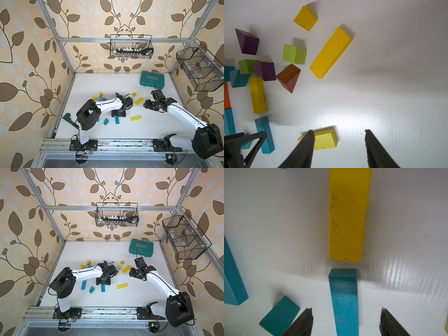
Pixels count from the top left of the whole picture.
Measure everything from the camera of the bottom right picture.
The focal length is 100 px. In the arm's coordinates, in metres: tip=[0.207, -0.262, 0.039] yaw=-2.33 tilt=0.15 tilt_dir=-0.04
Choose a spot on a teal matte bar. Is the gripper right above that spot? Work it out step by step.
Teal matte bar: at (345, 304)
Spot straight below the gripper: (347, 301)
Error right in the picture ≈ -0.002 m
Error up in the picture ≈ -0.003 m
Picture right, in the arm's axes = (cos(yaw), sin(yaw)) = (cos(-2.33), sin(-2.33)) = (-0.688, -0.725)
Picture up, in the arm's axes = (-sin(yaw), cos(yaw)) = (0.725, -0.688)
Move = error right × picture right + error up × picture up = -0.002 × (-0.688, -0.725) + (-0.003) × (0.725, -0.688) = (-0.001, 0.004) m
Target = tip + move = (0.207, -0.262) + (-0.001, 0.004) = (0.206, -0.258) m
Distance to move = √((-0.001)² + 0.004²) = 0.004 m
Lined up (within 0.02 m)? 0.004 < 0.02, so yes
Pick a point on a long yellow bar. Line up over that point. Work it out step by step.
Long yellow bar: at (347, 214)
Spot straight below the gripper: (347, 301)
Error right in the picture ≈ -0.001 m
Error up in the picture ≈ 0.082 m
Picture right, in the arm's axes = (cos(yaw), sin(yaw)) = (cos(-2.33), sin(-2.33)) = (-0.688, -0.725)
Picture up, in the arm's axes = (-sin(yaw), cos(yaw)) = (0.725, -0.688)
Move = error right × picture right + error up × picture up = -0.001 × (-0.688, -0.725) + 0.082 × (0.725, -0.688) = (0.060, -0.056) m
Target = tip + move = (0.207, -0.262) + (0.060, -0.056) = (0.267, -0.318) m
Distance to move = √(0.060² + (-0.056)²) = 0.082 m
Lined up to begin with (within 0.02 m)? 0.082 ≥ 0.02, so no
